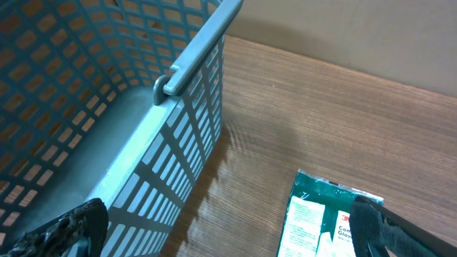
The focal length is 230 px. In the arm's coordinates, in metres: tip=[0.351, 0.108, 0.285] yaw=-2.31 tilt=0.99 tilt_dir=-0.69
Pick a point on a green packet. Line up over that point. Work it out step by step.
Green packet: pixel (316, 231)
Where the gripper would land: (244, 249)
Gap right in the picture ~ 0.109 m
Gap up in the picture ~ 0.023 m
Picture right, in the arm's axes = (cos(yaw), sin(yaw)) = (cos(-2.31), sin(-2.31)) = (-0.674, -0.739)
Picture up, in the arm's axes = (-sin(yaw), cos(yaw)) = (0.739, -0.674)
Move = gap right * picture right + gap up * picture up = 0.109 * (-0.674, -0.739) + 0.023 * (0.739, -0.674) = (-0.056, -0.096) m
Goal = tip + move = (0.351, 0.108) + (-0.056, -0.096) = (0.295, 0.012) m
Length of the move = sqrt((-0.056)**2 + (-0.096)**2) = 0.111 m
Lined up already (within 0.02 m)? 0.111 >= 0.02, so no
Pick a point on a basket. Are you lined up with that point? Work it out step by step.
Basket: pixel (111, 68)
Where the gripper would land: (244, 249)
Gap right in the picture ~ -0.230 m
Gap up in the picture ~ 0.287 m
Picture right, in the arm's axes = (cos(yaw), sin(yaw)) = (cos(-2.31), sin(-2.31)) = (-0.674, -0.739)
Picture up, in the arm's axes = (-sin(yaw), cos(yaw)) = (0.739, -0.674)
Move = gap right * picture right + gap up * picture up = -0.230 * (-0.674, -0.739) + 0.287 * (0.739, -0.674) = (0.367, -0.023) m
Goal = tip + move = (0.351, 0.108) + (0.367, -0.023) = (0.718, 0.085) m
Length of the move = sqrt(0.367**2 + (-0.023)**2) = 0.368 m
Lined up (within 0.02 m)? 0.368 >= 0.02, so no
